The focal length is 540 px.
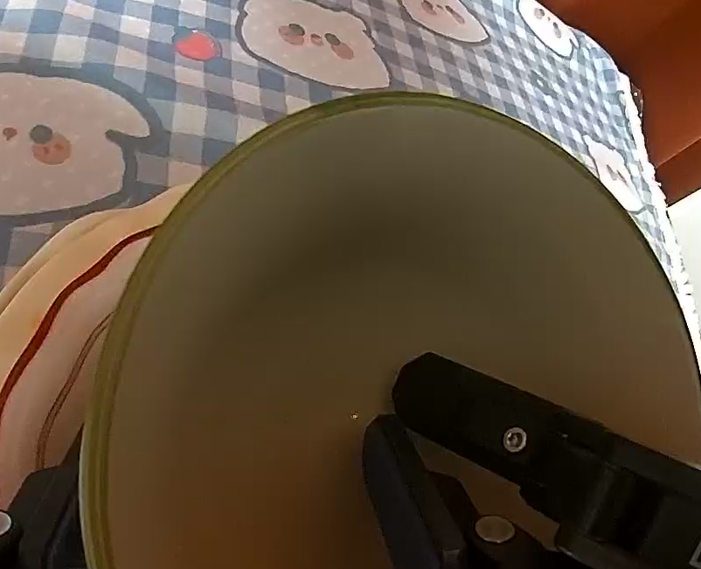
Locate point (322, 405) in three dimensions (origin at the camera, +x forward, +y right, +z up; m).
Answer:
(0.114, -0.006, -0.026)

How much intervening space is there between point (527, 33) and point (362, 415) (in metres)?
0.48

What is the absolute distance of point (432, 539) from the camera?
0.257ft

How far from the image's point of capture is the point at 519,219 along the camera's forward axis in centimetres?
11.2

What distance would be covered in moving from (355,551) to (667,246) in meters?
0.51

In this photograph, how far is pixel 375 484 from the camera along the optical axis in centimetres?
10.6

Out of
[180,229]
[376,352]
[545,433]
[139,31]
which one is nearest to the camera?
[180,229]

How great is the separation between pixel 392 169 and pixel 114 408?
0.07 metres

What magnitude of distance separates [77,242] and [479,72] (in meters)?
0.34

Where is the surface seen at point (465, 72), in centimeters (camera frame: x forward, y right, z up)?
(37.0, 9.0, 15.4)

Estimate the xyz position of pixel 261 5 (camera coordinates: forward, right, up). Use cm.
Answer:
(27.6, -4.5, 16.0)

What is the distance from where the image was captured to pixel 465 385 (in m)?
0.11

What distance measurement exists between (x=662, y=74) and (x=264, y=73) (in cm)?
53.8

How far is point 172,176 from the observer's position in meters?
0.20

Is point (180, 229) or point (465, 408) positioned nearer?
point (180, 229)

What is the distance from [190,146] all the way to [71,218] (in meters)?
0.06

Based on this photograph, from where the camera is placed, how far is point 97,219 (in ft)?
0.47

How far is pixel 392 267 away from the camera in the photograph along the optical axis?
0.12 meters

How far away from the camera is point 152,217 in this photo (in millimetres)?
145

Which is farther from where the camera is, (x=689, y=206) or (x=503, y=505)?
(x=689, y=206)

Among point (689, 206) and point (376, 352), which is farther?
point (689, 206)

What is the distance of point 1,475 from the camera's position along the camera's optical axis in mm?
94

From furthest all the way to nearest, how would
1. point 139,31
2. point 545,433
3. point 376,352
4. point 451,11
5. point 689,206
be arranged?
point 689,206, point 451,11, point 139,31, point 376,352, point 545,433
